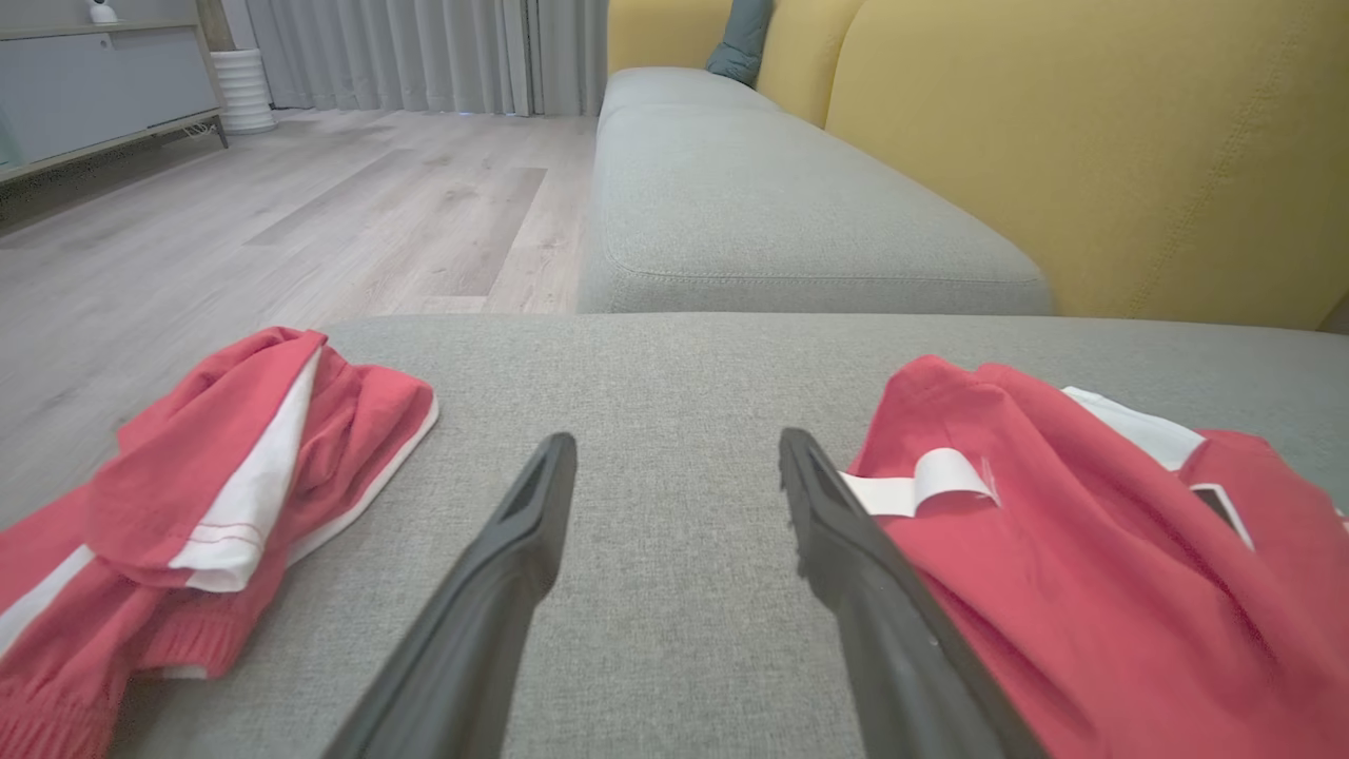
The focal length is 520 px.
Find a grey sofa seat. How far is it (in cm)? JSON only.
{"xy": [681, 665], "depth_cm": 17.0}
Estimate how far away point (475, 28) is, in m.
2.957
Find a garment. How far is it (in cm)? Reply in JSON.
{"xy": [259, 454], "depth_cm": 18.0}
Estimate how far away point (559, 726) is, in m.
0.155
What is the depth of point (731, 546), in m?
0.207
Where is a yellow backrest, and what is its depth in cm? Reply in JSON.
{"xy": [1126, 124], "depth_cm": 55.3}
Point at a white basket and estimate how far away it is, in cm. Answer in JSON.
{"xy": [246, 117], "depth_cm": 245.5}
